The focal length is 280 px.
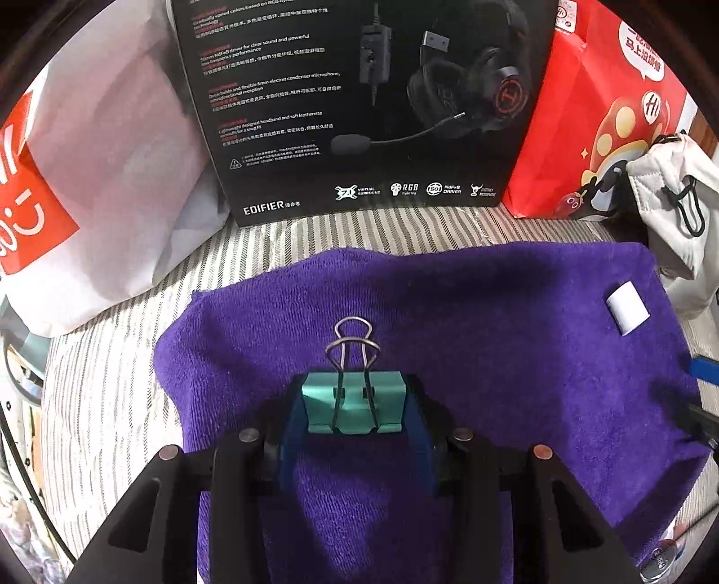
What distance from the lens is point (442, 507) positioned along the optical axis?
0.10 meters

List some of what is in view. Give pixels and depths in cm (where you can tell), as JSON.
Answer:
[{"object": "purple terry towel", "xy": [472, 324], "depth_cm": 13.7}, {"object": "grey-and-white striped bed cover", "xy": [103, 387]}, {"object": "orange-red logo", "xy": [37, 217]}, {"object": "teal metal binder clip", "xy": [353, 407], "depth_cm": 10.7}, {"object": "black headset carton printed EDIFIER", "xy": [359, 103], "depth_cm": 11.9}]

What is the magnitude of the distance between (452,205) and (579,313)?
0.412 ft

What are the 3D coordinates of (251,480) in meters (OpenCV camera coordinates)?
(-0.029, 0.047, 0.063)

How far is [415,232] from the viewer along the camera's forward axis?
0.601 feet

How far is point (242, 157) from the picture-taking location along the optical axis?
0.14 meters

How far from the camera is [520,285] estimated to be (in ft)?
0.45

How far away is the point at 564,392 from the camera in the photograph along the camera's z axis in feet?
0.39

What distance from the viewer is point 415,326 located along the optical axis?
135mm

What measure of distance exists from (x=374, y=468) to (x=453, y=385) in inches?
2.13

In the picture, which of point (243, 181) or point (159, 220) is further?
point (243, 181)

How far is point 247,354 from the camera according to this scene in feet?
0.38

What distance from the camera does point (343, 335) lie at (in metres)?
0.13

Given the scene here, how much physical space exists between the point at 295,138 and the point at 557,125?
6.82 inches

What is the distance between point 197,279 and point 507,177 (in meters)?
0.24

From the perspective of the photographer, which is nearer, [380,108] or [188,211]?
[380,108]

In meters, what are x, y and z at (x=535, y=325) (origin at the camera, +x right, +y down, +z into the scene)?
(0.107, 0.008, 0.139)

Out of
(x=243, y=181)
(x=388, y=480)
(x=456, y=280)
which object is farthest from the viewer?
(x=243, y=181)
